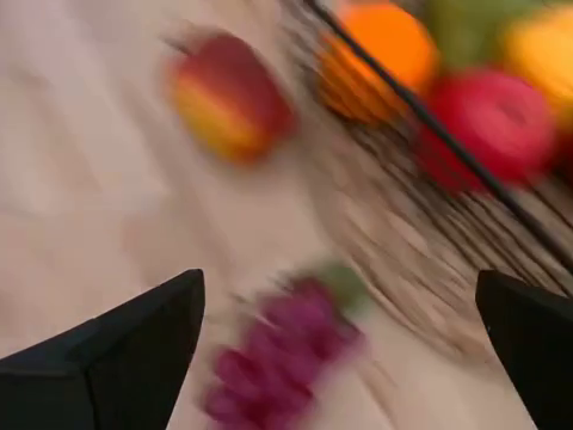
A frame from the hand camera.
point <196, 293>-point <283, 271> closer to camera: point <196, 293>
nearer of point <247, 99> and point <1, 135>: point <247, 99>
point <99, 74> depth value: 31.6 centimetres
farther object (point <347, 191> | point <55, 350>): point <347, 191>
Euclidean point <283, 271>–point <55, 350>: 20.7 centimetres
